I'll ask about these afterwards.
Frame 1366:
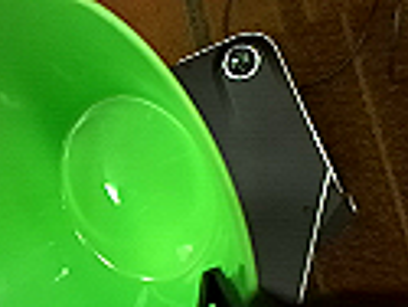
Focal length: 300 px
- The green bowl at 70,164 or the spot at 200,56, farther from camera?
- the spot at 200,56
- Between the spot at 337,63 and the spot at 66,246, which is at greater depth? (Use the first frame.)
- the spot at 337,63
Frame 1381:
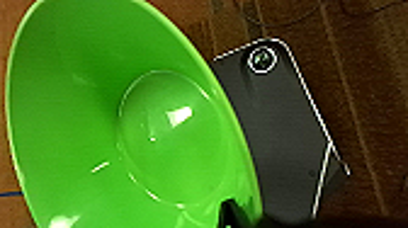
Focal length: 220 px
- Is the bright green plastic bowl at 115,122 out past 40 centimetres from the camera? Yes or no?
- no
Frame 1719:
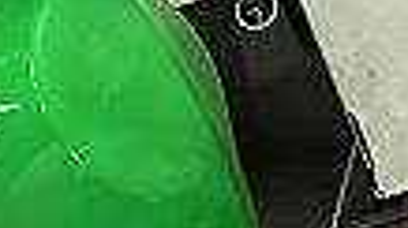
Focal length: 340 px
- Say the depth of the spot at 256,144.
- roughly 41.9 centimetres
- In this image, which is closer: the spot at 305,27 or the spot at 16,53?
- the spot at 16,53
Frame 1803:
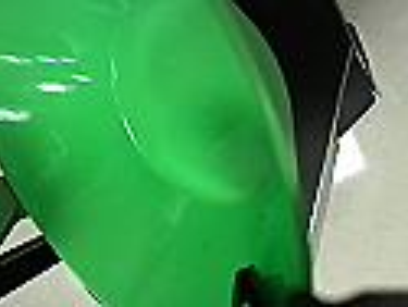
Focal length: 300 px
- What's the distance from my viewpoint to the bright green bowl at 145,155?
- roughly 20.4 centimetres
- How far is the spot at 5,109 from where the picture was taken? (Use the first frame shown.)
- roughly 15.3 centimetres
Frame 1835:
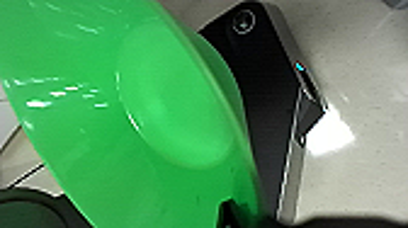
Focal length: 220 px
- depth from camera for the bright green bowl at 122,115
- roughly 20.6 centimetres
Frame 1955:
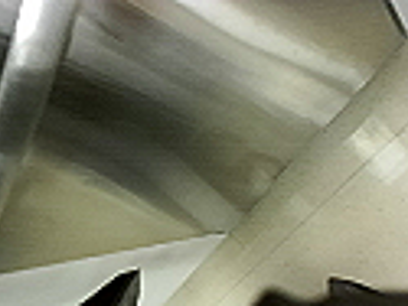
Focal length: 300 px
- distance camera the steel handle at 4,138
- roughly 21.6 centimetres
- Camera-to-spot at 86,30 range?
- roughly 21.7 centimetres
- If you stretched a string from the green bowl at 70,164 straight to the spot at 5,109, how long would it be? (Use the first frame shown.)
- roughly 4.6 centimetres
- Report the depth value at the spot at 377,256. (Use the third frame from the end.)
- roughly 68.7 centimetres
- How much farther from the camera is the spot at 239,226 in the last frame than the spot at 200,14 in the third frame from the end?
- 81.2 centimetres
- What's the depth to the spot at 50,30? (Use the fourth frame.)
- roughly 18.2 centimetres
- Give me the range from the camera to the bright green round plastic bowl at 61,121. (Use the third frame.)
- roughly 18.6 centimetres
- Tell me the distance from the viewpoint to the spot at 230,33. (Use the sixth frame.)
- roughly 30.8 centimetres
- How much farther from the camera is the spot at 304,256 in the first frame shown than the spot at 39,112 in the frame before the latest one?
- 26.7 centimetres
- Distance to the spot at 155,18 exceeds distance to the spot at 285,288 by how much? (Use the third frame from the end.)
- roughly 7.2 centimetres
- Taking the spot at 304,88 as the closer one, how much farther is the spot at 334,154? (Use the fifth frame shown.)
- roughly 26.0 centimetres
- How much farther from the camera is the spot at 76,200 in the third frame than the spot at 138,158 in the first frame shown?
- 2.9 centimetres
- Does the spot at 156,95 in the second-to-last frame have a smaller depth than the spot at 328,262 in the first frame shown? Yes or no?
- yes
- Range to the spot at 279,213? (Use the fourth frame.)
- roughly 12.8 centimetres
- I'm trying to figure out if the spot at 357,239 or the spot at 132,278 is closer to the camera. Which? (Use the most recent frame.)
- the spot at 132,278
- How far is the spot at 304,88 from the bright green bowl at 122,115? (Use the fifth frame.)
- roughly 38.3 centimetres
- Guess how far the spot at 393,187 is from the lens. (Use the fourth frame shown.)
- roughly 65.0 centimetres
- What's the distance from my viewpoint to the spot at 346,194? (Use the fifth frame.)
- roughly 71.3 centimetres
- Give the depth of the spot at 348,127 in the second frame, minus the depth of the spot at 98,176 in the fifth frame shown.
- 43.2 centimetres
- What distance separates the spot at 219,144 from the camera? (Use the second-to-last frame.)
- roughly 16.8 centimetres
